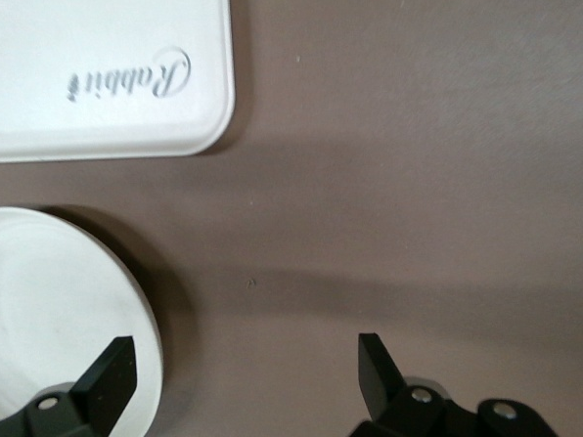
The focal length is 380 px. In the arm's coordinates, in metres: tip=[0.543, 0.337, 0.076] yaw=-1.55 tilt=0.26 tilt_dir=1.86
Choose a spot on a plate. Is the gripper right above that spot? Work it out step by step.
Plate: pixel (47, 295)
Where the gripper would land: (283, 278)
Offset right in the image: about -0.178 m
Offset up in the image: about -0.026 m
Image right, in the arm's axes = (cos(yaw), sin(yaw)) = (cos(-1.55), sin(-1.55)) = (0.021, -1.000)
Image up, in the arm's axes = (-sin(yaw), cos(yaw)) = (1.000, 0.021)
Move = offset right * image right + offset up * image up = -0.178 * (0.021, -1.000) + (-0.026) * (1.000, 0.021) = (-0.030, 0.177) m
New position = tip + move = (0.543, 0.337) + (-0.030, 0.177) = (0.513, 0.514) m
Length of the move = sqrt((-0.030)^2 + 0.177^2) = 0.180 m
Lined up (within 0.02 m)? 0.180 >= 0.02, so no
